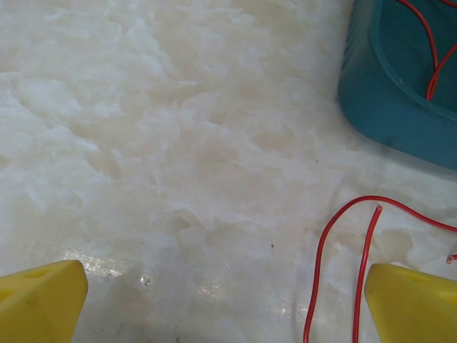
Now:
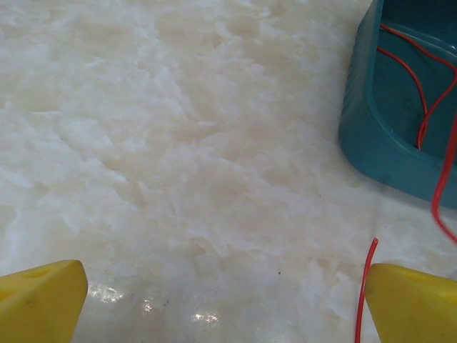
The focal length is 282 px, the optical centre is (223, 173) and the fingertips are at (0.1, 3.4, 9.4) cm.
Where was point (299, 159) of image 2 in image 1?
[294, 121]
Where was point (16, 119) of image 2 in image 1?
out of view
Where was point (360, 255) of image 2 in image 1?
[360, 224]
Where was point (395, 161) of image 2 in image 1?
[403, 118]
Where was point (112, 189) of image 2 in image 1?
[82, 158]
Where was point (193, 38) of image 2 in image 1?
out of view
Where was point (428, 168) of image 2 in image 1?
[440, 125]
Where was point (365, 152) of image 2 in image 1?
[369, 110]
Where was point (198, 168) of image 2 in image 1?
[180, 133]
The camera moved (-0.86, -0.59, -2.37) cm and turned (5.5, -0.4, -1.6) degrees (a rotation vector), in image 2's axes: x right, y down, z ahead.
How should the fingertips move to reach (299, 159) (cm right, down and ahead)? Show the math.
In image 1: (294, 121)
Lens distortion: small
Without the rotation = (294, 121) rotated by (-5.5, 0.4, 1.6) degrees = (296, 151)
Parallax in y = 151 - 159 = -8 px, too small to triangulate
Depth: about 24.7 cm
Right of the camera = (x - centre x) * depth / focal length = (299 - 223) * 24.7 / 282 = 6.7 cm
Down from the camera = (y - centre y) * depth / focal length = (159 - 173) * 24.7 / 282 = -1.2 cm
Offset = (right, down, depth) - fingertips = (6.7, -1.2, 24.7) - (0.1, 3.4, 9.4) = (6.6, -4.6, 15.3) cm
Between the fingers? no
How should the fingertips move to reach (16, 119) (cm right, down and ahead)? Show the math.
In image 1: out of view, so can't triangulate
Depth: about 22.0 cm
Right of the camera: about -16.5 cm
Down from the camera: about -4.3 cm
Offset = (right, down, depth) - fingertips = (-16.5, -4.3, 22.0) - (0.1, 3.4, 9.4) = (-16.6, -7.7, 12.6) cm
Between the fingers? no
